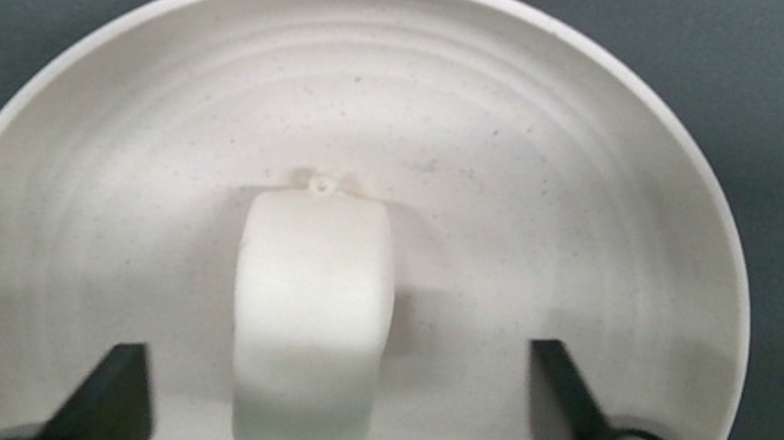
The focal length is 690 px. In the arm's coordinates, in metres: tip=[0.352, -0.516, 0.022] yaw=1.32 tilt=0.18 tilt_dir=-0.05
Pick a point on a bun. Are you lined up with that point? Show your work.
Bun: pixel (318, 311)
Where the gripper would land: (342, 390)
Gap right in the picture ≈ -0.004 m
Gap up in the picture ≈ 0.024 m
Picture right, in the arm's axes = (cos(yaw), sin(yaw)) = (cos(1.32), sin(1.32)) = (0.248, 0.969)
Picture up, in the arm's axes = (-sin(yaw), cos(yaw)) = (-0.969, 0.248)
Move = gap right × picture right + gap up × picture up = -0.004 × (0.248, 0.969) + 0.024 × (-0.969, 0.248) = (-0.024, 0.002) m
New position = tip + move = (0.352, -0.516) + (-0.024, 0.002) = (0.328, -0.514) m
Distance to move = √((-0.024)² + 0.002²) = 0.024 m
Lined up (within 0.02 m)? 0.024 ≥ 0.02, so no
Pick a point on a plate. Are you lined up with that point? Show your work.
Plate: pixel (80, 78)
Where the gripper would land: (342, 390)
Gap right in the picture ≈ -0.055 m
Gap up in the picture ≈ 0.075 m
Picture right, in the arm's axes = (cos(yaw), sin(yaw)) = (cos(1.32), sin(1.32)) = (0.248, 0.969)
Picture up, in the arm's axes = (-sin(yaw), cos(yaw)) = (-0.969, 0.248)
Move = gap right × picture right + gap up × picture up = -0.055 × (0.248, 0.969) + 0.075 × (-0.969, 0.248) = (-0.086, -0.035) m
New position = tip + move = (0.352, -0.516) + (-0.086, -0.035) = (0.266, -0.551) m
Distance to move = √((-0.086)² + (-0.035)²) = 0.093 m
Lined up (within 0.02 m)? 0.093 ≥ 0.02, so no
